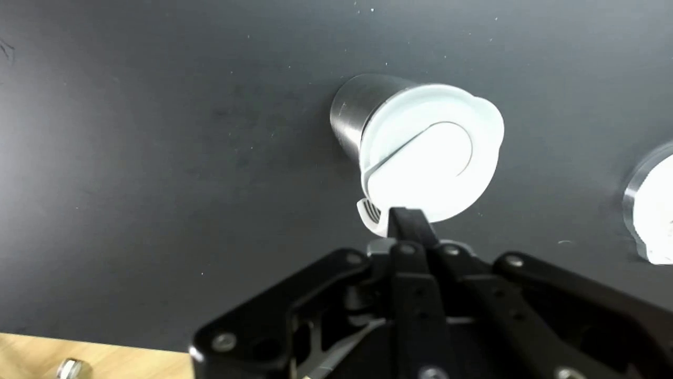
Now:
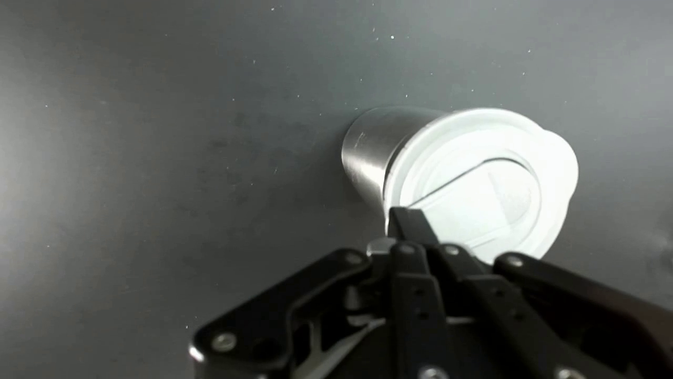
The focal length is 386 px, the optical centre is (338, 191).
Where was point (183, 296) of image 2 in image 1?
[197, 247]
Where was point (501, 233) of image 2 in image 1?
[445, 182]
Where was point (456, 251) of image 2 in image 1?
on the gripper
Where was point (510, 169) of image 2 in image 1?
[451, 130]
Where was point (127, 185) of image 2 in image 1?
[141, 152]
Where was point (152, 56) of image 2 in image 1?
[156, 35]
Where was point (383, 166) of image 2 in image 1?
[360, 131]
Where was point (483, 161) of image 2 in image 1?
[431, 124]
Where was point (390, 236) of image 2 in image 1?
on the gripper
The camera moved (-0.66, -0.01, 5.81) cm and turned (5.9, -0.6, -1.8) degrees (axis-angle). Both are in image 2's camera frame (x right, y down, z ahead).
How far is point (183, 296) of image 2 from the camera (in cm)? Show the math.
Match in image 1: (197, 247)
Lens distortion: small
Corrected for the turn = (197, 247) rotated by (-5.9, 0.6, 1.8) degrees = (196, 284)
Parallax in x = 196 − 183 = 13 px
Pixels from centre = 196 − 338 = -142 px
Depth = (focal length × move right − pixels from centre × move ahead) / parallax = (386 × (-0.66) − (-142) × 5.81) / 13 = (-254.76 − (-825.02)) / 13 = 570.26 / 13 = 43.9 cm
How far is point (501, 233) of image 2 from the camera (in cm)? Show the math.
Match in image 1: (445, 182)
Lens distortion: small
Corrected for the turn = (445, 182) rotated by (-5.9, 0.6, 1.8) degrees = (449, 225)
Parallax in x = 449 − 501 = -52 px
Pixels from centre = 449 − 338 = 111 px
Depth = (focal length × move right − pixels from centre × move ahead) / parallax = (386 × (-0.66) − 111 × 5.81) / (-52) = (-254.76 − 644.91) / (-52) = -899.67 / (-52) = 17.3 cm
